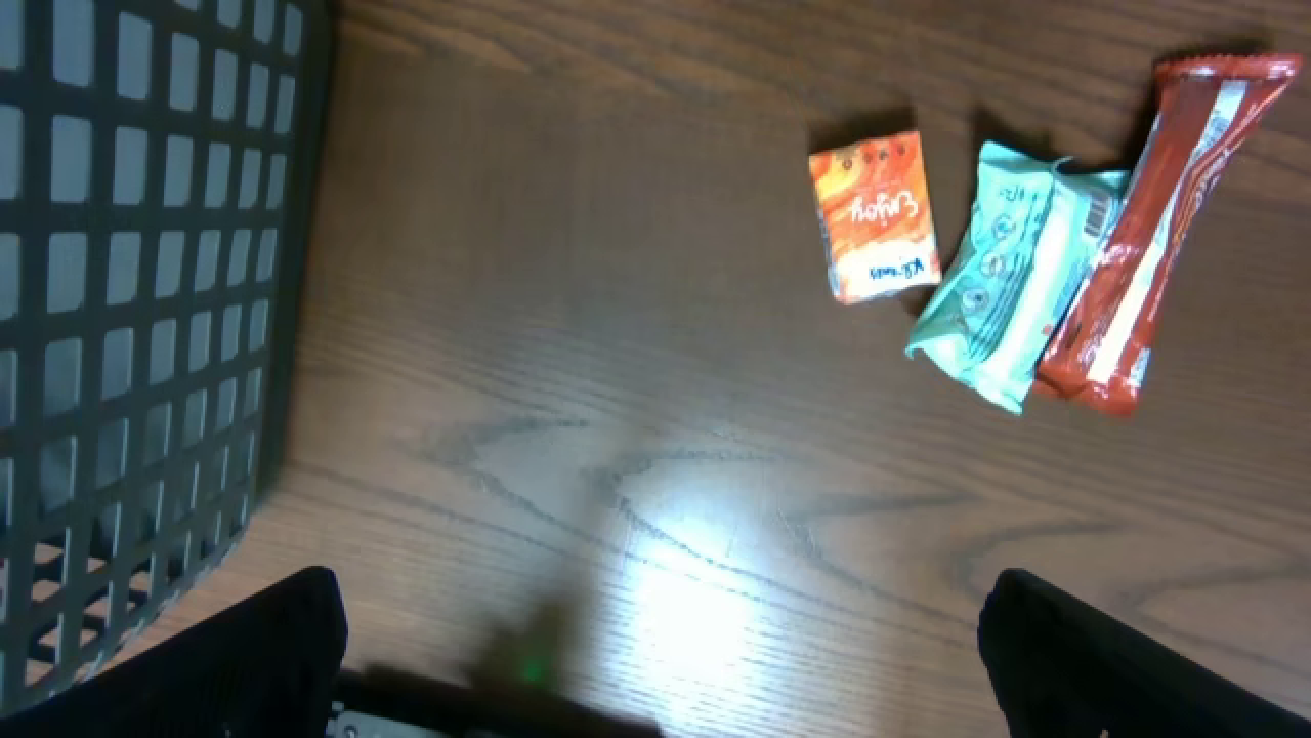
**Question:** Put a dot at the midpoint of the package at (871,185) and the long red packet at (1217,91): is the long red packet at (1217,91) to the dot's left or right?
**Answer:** Right

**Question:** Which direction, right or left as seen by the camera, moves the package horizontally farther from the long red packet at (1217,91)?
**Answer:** Left

